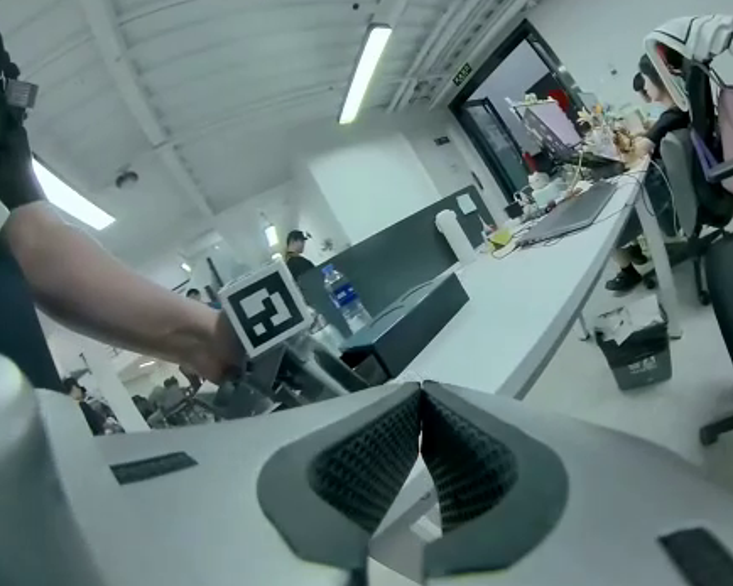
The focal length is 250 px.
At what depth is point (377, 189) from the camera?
289.7cm

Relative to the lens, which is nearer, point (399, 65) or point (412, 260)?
point (412, 260)

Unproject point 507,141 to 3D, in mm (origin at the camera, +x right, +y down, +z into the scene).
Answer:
(2217, -2462, 3253)

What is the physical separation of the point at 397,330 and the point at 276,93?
9.027 ft

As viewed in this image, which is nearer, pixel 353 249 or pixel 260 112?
pixel 353 249

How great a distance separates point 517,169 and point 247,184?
13.524 ft

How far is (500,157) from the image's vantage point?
3264 mm

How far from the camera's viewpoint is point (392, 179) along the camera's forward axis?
2952mm

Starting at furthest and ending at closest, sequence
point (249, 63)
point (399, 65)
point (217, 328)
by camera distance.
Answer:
point (399, 65)
point (249, 63)
point (217, 328)

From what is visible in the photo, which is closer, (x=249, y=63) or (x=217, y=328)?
(x=217, y=328)

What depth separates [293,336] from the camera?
0.778ft

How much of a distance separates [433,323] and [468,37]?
375.2cm

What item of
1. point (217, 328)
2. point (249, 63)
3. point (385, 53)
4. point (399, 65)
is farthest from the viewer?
point (399, 65)

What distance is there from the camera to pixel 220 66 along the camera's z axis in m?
1.48

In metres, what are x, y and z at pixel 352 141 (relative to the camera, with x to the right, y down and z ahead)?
(-0.245, -1.865, 2.874)

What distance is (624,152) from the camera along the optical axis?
1.719 feet

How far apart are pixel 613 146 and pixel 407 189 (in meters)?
2.60

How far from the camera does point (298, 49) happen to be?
1.66 metres

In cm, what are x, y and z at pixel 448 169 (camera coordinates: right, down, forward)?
(111.9, -174.9, 321.7)

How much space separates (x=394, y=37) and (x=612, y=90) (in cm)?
247.0

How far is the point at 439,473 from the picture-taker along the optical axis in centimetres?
9.3

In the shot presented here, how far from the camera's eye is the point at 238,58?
1487 millimetres

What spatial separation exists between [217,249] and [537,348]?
4.51 metres
